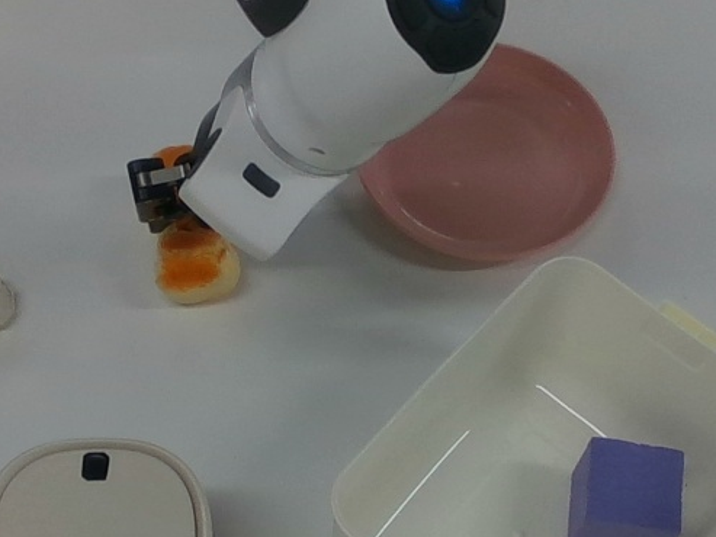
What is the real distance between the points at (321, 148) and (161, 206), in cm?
20.1
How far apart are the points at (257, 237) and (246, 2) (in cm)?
12.5
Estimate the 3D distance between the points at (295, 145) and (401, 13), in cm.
12.0
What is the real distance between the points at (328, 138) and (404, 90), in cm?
7.2
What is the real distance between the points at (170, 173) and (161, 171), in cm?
0.6
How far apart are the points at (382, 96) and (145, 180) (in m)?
0.225
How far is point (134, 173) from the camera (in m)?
0.809
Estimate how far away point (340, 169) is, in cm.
71.2
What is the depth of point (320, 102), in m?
0.649
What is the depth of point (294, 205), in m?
0.715
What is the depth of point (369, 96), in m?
0.625
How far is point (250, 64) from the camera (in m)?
0.704
